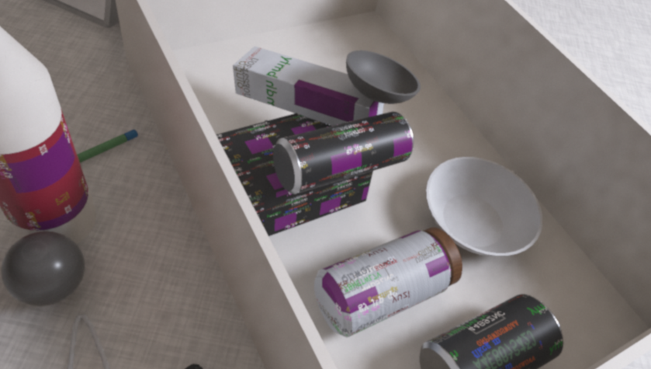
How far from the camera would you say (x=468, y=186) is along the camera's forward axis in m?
0.64

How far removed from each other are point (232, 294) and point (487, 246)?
0.29 m

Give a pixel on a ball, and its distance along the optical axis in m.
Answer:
(43, 268), 0.444 m

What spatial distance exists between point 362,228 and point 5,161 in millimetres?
349

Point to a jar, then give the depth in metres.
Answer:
(386, 280), 0.480 metres

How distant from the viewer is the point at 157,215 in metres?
0.56

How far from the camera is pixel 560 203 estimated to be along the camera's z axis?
626 mm

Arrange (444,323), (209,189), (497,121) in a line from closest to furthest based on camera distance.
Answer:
1. (209,189)
2. (444,323)
3. (497,121)

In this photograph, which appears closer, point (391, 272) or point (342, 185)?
point (391, 272)

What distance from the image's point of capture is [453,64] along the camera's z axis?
72.1cm

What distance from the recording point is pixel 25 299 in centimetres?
45.0

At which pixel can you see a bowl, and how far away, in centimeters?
(483,207), 63.0 centimeters

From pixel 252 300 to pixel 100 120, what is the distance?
329 mm

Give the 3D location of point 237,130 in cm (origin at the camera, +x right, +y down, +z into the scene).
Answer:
(-9.4, -5.7, 56.0)

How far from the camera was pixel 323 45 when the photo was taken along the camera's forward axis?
773mm

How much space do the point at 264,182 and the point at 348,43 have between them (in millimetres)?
355

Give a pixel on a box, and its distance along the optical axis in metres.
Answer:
(301, 88), 0.563 metres

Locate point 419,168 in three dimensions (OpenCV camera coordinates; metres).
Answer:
(0.117, -0.019, 0.656)

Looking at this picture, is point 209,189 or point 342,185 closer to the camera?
point 209,189

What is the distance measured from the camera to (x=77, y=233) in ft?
1.70

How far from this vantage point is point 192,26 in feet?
2.31
